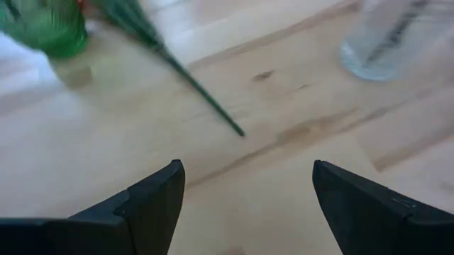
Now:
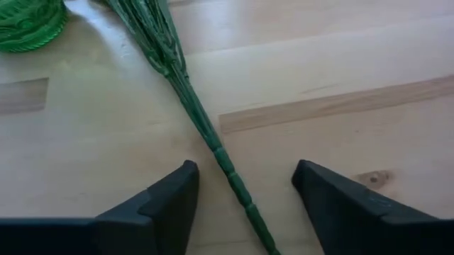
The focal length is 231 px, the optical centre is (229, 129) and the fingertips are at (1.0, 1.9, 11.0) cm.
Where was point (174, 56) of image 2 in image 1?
[157, 39]
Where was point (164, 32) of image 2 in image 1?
[149, 28]
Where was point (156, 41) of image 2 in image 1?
[145, 33]
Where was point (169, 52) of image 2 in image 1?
[154, 38]
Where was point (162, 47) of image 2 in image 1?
[149, 36]
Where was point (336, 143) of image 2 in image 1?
[245, 65]
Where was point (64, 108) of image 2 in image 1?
[108, 79]
